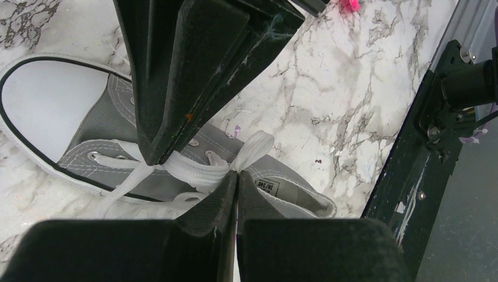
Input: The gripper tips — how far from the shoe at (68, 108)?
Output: 12 centimetres
